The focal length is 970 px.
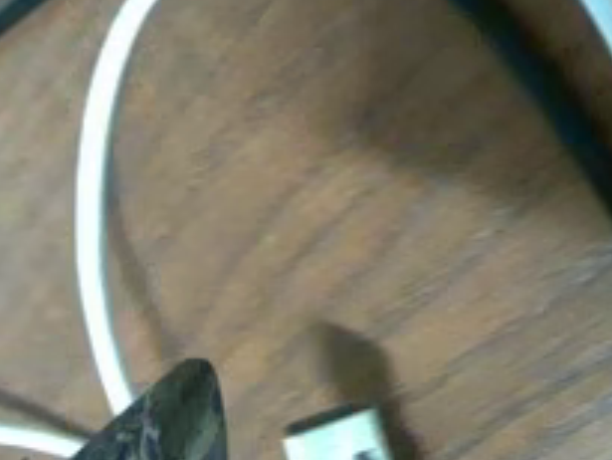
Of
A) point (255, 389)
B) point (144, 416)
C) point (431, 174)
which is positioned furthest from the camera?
point (255, 389)

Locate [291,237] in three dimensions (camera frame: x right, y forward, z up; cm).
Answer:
(-0.2, 13.9, -0.1)

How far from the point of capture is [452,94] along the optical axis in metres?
0.117

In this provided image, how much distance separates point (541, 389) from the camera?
4.79 inches

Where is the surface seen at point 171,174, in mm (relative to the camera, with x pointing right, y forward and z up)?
(-20, 149, 9)

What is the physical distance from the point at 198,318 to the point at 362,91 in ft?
0.159

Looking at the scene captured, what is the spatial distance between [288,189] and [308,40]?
0.021m

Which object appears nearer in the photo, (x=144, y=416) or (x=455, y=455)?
(x=144, y=416)

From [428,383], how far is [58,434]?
7.9 cm

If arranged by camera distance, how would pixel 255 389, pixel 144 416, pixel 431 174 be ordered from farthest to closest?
pixel 255 389, pixel 431 174, pixel 144 416

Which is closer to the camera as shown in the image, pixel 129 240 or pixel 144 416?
pixel 144 416

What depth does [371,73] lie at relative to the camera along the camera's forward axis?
0.405 ft

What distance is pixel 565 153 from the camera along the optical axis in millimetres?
110

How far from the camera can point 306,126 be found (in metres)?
0.132

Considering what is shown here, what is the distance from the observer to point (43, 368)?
18.0 centimetres

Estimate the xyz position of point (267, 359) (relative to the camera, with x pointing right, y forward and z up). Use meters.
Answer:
(-0.005, 0.148, -0.019)

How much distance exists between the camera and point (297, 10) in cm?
12.7

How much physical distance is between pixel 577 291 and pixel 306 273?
0.132 feet

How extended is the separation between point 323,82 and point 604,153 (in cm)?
3.9

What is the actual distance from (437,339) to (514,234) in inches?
0.76

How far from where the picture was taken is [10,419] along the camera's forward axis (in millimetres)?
190

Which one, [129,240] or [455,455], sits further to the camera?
[129,240]

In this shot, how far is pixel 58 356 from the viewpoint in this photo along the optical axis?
0.177m
